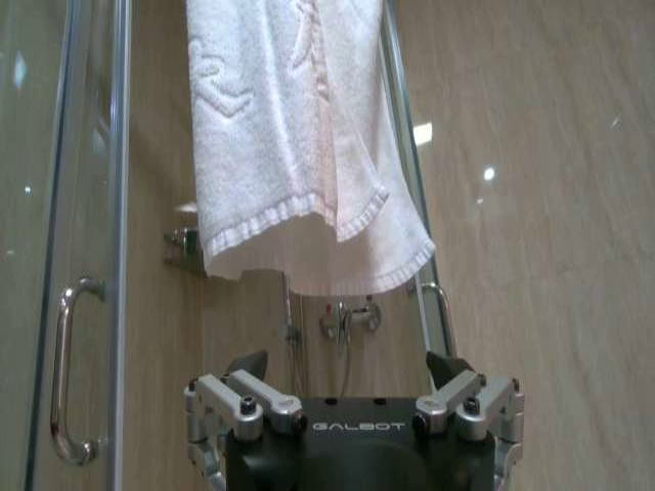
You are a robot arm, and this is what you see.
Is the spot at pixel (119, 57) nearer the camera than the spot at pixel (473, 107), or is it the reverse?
The spot at pixel (119, 57) is in front.
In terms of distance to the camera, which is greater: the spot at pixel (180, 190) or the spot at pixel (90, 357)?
The spot at pixel (180, 190) lies farther out.
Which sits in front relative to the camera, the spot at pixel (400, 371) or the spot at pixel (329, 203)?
It's the spot at pixel (329, 203).
